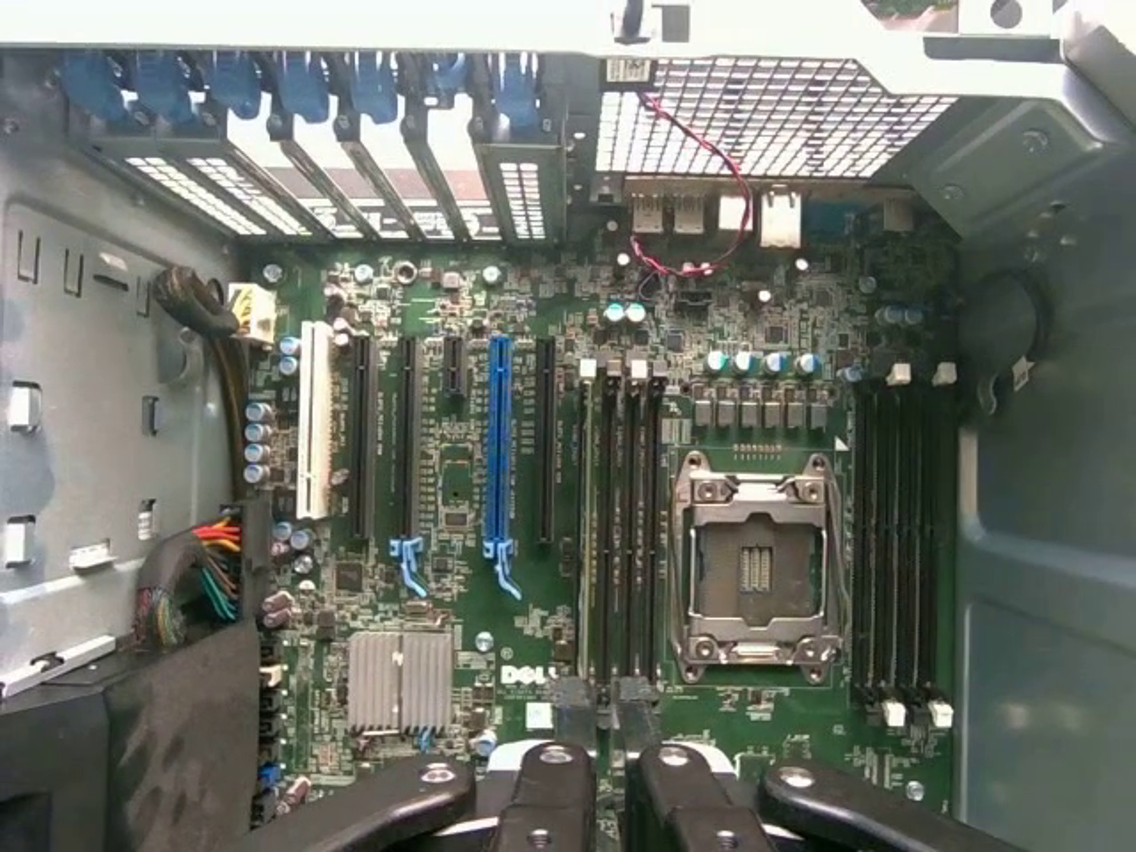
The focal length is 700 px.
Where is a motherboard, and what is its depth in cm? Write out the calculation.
Location: (574, 465)
Edges: (276, 508), (952, 508)
Span in pixels = 952 - 276 = 676 px
Actual span ≈ 30.6 cm
Depth = focal length · actual span / span in pixels = 700 · 30.6 / 676 = 31.7 cm
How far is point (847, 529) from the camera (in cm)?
31.7
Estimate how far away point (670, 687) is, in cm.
31.5
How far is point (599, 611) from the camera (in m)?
0.314
